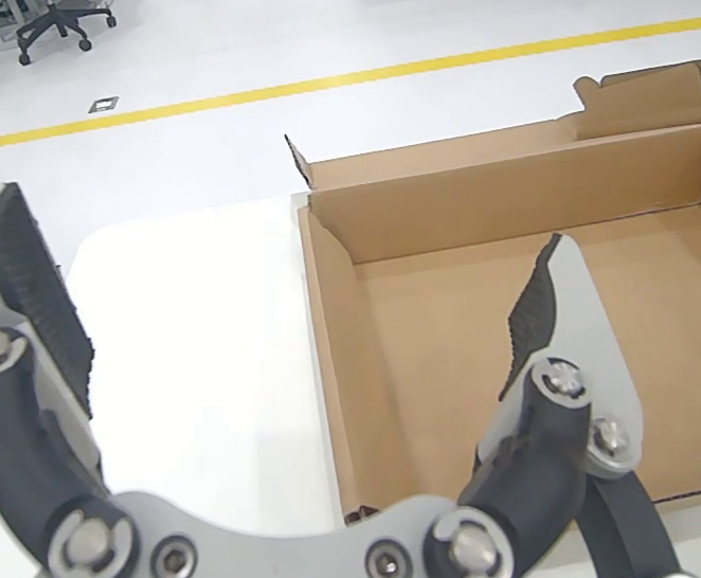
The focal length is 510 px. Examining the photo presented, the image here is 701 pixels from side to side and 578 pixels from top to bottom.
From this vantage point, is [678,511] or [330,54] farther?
[330,54]

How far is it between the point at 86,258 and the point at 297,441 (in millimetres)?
268

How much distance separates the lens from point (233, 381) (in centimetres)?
36.2

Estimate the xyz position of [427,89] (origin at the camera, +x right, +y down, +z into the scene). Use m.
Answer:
(0.312, -0.792, 1.983)

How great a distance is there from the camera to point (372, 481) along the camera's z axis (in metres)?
0.25

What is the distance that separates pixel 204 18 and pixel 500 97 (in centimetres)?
183.6

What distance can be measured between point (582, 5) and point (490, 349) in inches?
102.71

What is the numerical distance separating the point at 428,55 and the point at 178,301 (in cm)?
210.2

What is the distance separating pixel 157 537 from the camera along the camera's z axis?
0.06m

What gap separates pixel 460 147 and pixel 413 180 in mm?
238

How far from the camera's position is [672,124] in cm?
41.4

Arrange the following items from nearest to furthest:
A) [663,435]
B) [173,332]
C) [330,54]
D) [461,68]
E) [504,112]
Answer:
[663,435], [173,332], [504,112], [461,68], [330,54]

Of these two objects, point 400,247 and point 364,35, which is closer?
point 400,247

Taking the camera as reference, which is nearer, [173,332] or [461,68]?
[173,332]

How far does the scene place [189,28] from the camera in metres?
2.65

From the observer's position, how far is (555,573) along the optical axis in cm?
26.7

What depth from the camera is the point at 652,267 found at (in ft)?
1.27

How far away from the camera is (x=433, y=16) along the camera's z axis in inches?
94.27

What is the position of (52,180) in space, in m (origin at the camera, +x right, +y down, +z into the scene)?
(-1.181, -0.418, 1.835)

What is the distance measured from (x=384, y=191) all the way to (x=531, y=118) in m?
1.64

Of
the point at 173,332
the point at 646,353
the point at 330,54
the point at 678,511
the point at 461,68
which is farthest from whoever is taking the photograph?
the point at 330,54

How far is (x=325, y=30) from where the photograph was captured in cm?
242.2

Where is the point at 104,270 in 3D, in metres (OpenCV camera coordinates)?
(-0.221, -0.014, 0.435)
